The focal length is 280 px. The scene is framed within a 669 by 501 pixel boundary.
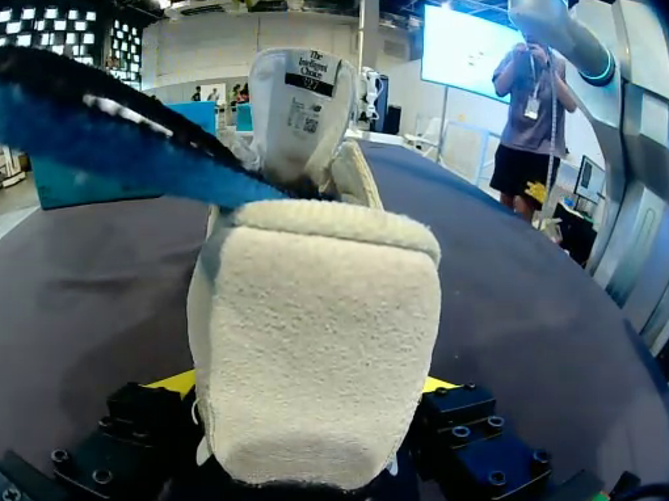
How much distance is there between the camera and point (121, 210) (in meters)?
0.30

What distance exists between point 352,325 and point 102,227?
1.183 ft

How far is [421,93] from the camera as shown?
13.069 ft

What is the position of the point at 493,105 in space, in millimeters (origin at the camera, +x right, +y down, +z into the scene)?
(2033, -1807, 2700)

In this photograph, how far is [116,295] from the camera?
0.17m

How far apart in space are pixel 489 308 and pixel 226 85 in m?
7.18

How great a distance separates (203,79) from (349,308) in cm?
748.7

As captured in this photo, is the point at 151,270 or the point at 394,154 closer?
the point at 151,270

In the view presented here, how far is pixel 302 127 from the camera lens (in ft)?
0.54

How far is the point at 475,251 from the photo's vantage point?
0.30 metres

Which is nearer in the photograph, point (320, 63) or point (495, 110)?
point (320, 63)

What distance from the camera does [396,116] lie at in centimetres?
387.5

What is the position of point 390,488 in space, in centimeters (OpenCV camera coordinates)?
(1.6, 5.8, 4.8)

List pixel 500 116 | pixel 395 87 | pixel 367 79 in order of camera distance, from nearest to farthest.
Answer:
pixel 500 116 < pixel 367 79 < pixel 395 87

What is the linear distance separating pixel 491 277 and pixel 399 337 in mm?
250

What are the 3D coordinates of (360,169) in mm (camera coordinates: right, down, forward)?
(12, -36, 120)

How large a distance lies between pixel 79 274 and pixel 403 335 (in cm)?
28.1

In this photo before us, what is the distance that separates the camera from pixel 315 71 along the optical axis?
5.56 inches

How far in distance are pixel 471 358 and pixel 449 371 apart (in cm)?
2.3

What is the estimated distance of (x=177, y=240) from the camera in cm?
24.9

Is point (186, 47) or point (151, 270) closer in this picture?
point (151, 270)

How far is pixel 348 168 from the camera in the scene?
5.10 inches

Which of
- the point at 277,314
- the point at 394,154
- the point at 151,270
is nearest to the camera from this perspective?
the point at 277,314
